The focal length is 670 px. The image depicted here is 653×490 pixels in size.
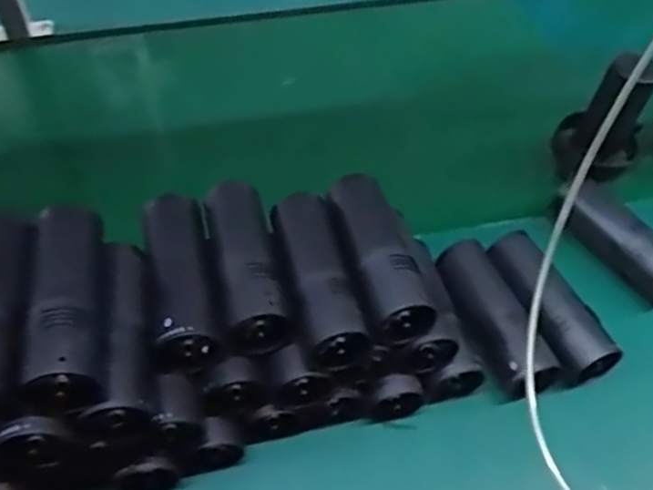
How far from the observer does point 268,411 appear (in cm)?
59.0

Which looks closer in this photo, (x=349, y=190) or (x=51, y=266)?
(x=51, y=266)

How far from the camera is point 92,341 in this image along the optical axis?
487 millimetres

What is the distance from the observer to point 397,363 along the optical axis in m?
0.603

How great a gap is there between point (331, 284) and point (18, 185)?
62.8 cm

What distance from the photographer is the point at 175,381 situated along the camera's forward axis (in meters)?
0.555

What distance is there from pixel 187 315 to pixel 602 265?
1.504 feet

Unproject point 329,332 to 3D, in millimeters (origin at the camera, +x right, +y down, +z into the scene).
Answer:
(2, 68, 519)

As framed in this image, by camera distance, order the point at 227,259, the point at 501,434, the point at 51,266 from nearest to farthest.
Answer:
the point at 51,266 < the point at 227,259 < the point at 501,434

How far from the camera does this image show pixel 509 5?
122.7cm

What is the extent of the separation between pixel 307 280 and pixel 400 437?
194mm

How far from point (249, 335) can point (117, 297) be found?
115 mm

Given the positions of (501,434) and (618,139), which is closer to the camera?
(501,434)

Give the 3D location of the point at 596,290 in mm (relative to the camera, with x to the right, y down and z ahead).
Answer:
(291, 50, 730)

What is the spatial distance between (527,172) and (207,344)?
771 mm

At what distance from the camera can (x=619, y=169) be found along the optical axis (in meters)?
0.814

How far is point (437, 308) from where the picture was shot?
562mm

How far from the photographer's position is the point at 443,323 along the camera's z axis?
0.575 m

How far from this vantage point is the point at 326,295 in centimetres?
53.4

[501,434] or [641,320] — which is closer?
[501,434]

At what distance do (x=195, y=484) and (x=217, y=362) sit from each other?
0.130 metres

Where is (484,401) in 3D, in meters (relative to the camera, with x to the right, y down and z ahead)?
(0.152, 0.151, 0.652)

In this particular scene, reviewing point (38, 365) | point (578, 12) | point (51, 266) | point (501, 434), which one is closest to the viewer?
point (38, 365)
